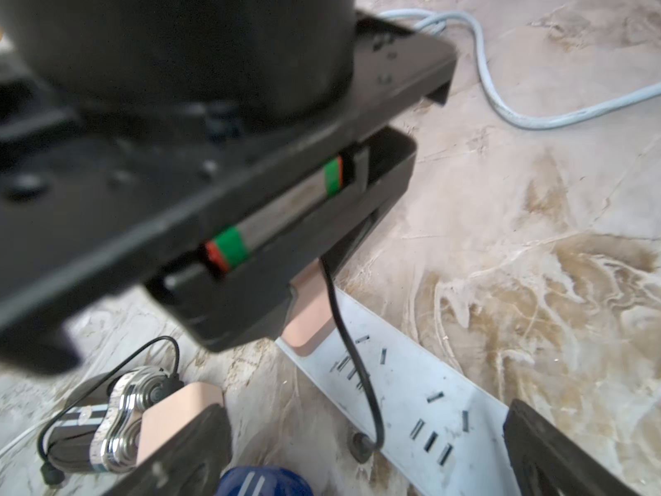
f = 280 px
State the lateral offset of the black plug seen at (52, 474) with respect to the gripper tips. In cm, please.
About 17.4 cm left, I think.
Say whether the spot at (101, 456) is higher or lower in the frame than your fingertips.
The spot at (101, 456) is lower in the frame.
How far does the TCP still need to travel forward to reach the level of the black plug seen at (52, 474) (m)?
Close to 0.024 m.
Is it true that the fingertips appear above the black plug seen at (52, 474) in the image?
Yes.
